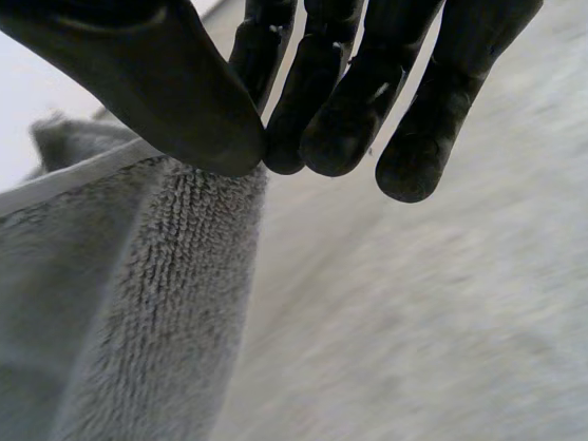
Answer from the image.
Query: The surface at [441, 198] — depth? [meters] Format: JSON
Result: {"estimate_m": 0.651}
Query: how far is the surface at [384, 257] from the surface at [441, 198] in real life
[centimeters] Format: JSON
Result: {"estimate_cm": 12.9}
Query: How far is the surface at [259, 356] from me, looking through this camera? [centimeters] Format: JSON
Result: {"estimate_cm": 62.4}
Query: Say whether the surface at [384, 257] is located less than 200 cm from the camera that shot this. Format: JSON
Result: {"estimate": true}
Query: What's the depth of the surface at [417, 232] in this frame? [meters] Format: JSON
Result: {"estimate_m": 0.640}
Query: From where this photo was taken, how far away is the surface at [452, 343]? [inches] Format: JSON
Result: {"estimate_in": 22.7}
